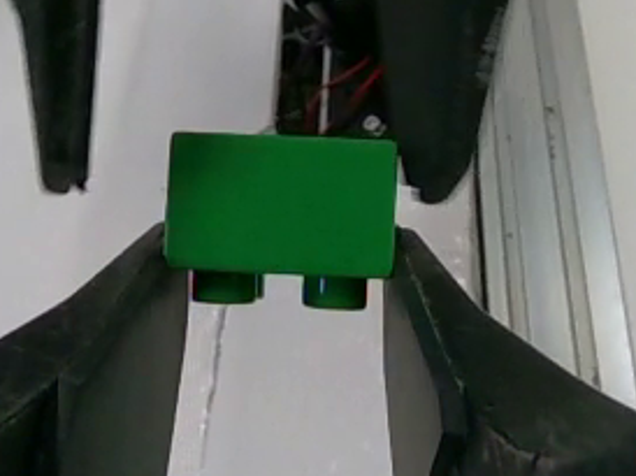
| camera range to pixel (x=142, y=388) | 11.1 centimetres |
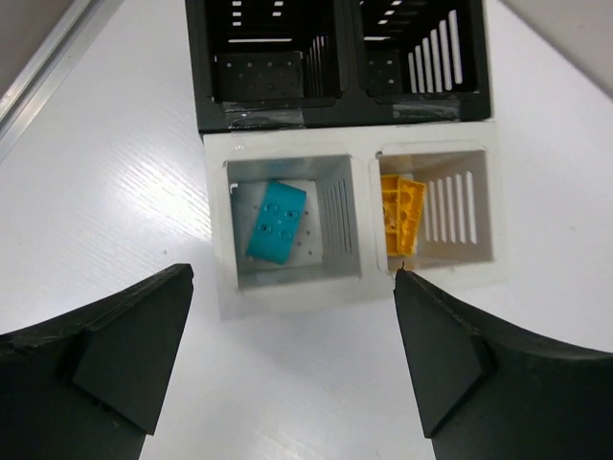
| camera range to pixel (x=474, y=204) | 25.9 centimetres |
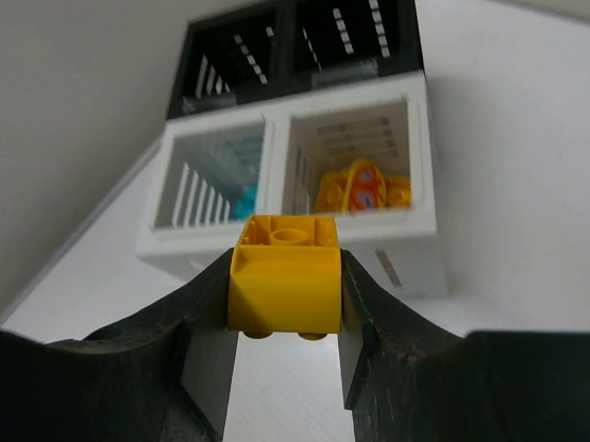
| camera range to pixel (x=512, y=194) | 32.6 centimetres |
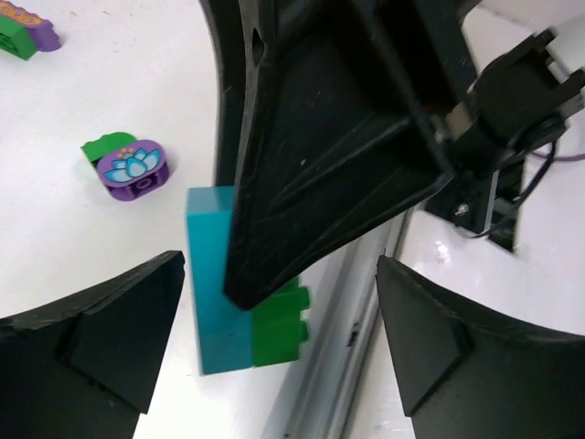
| camera range to pixel (x=190, y=303) | 32.2 centimetres |
